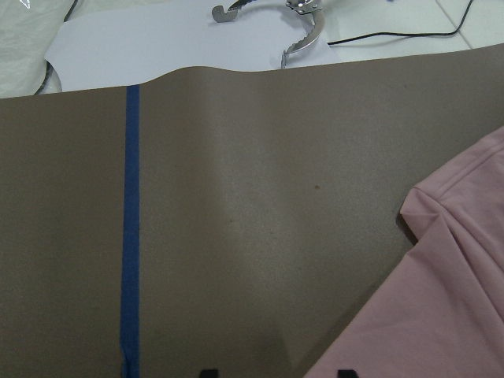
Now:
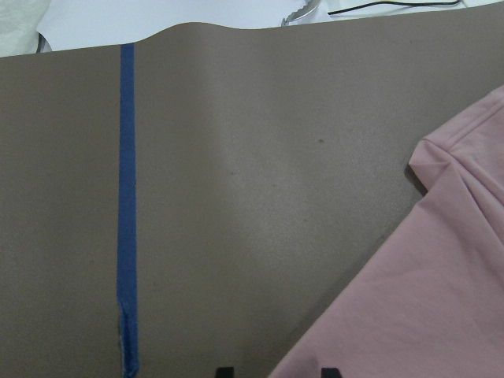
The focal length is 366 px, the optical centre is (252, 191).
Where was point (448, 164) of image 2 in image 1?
[437, 215]
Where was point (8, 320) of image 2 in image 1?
[17, 365]
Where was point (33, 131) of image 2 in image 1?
[42, 174]
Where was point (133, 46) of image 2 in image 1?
[138, 88]
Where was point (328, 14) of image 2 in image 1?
[328, 44]
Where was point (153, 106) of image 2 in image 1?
[157, 150]
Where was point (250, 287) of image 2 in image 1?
[246, 336]
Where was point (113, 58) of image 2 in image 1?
[119, 100]
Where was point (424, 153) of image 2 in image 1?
[415, 203]
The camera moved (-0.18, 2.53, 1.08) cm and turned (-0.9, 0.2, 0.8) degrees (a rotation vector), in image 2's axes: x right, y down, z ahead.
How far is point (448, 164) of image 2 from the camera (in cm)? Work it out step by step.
In image 1: (437, 215)
Lens distortion: small
Corrected for the turn = (437, 215) rotated by (0.9, -0.2, -0.8) degrees = (436, 207)
Disparity in y = 207 - 164 = 43 px
Pixels from centre = 207 - 191 = 16 px
Depth = (focal length * move down - pixels from centre * move ahead) / disparity = (366 * 2.53 - 16 * 1.08) / 43 = (925.98 - 17.28) / 43 = 908.7 / 43 = 21.1 cm
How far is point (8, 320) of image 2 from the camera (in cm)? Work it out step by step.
In image 1: (17, 365)
Lens distortion: small
Corrected for the turn = (17, 365) rotated by (0.9, -0.2, -0.8) degrees = (19, 362)
Disparity in y = 362 - 320 = 42 px
Pixels from centre = 362 - 191 = 171 px
Depth = (focal length * move down - pixels from centre * move ahead) / disparity = (366 * 2.53 - 171 * 1.08) / 42 = (925.98 - 184.68) / 42 = 741.3 / 42 = 17.6 cm
